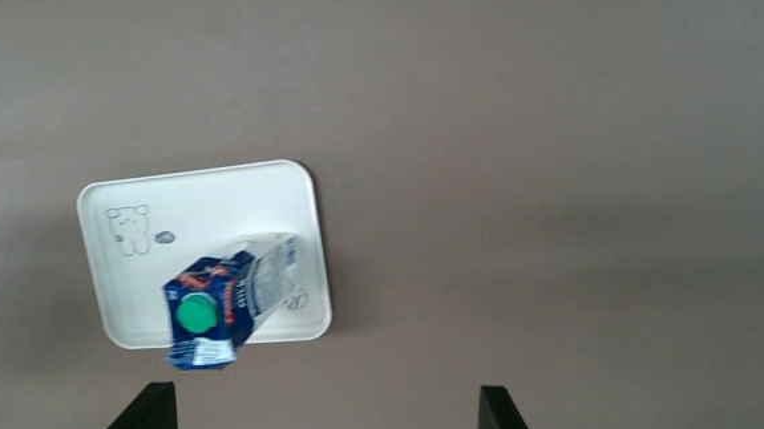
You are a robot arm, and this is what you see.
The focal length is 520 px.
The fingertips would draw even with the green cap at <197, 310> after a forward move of 10.7 inches.
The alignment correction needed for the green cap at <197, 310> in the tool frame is 5.2 inches to the left and 2.2 inches down.
